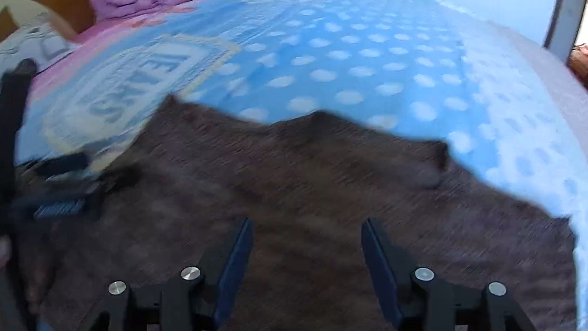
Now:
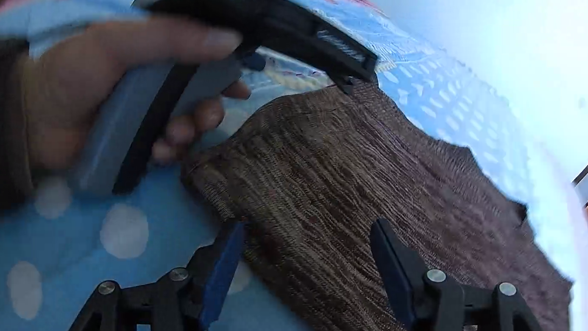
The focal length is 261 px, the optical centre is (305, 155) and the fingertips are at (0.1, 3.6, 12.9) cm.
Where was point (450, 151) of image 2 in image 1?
[290, 133]
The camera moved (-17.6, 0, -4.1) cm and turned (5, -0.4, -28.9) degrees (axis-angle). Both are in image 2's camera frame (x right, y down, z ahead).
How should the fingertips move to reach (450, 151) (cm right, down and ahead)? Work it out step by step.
In image 1: (290, 133)
Lens distortion: too large to triangulate
Depth by eye ≈ 26.9 cm
Right of the camera ≈ 16.7 cm
Down from the camera ≈ -0.5 cm
Offset = (right, down, depth) - fingertips = (16.7, -0.5, 26.9) - (0.1, 3.6, 12.9) = (16.6, -4.1, 14.0) cm
Would closing now pinch that exact spot? no
